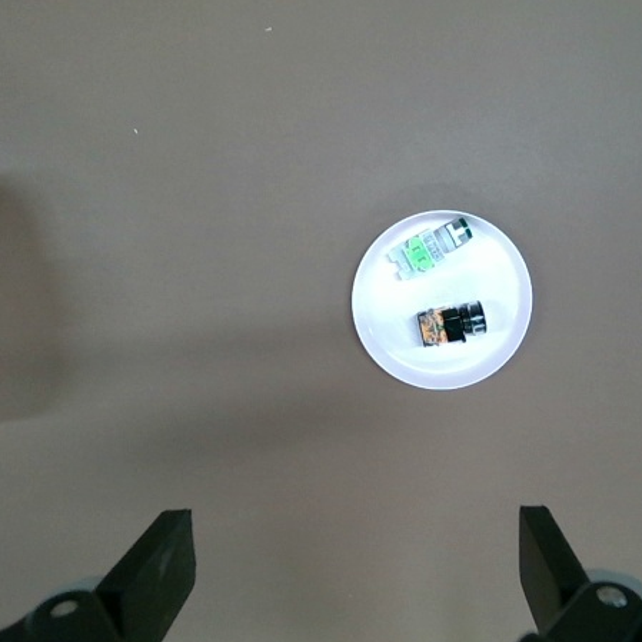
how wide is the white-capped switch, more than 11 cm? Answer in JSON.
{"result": null}
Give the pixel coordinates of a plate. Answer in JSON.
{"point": [504, 343]}
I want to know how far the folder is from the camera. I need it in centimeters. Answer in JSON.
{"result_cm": null}
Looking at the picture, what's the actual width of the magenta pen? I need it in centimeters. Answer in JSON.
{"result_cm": null}
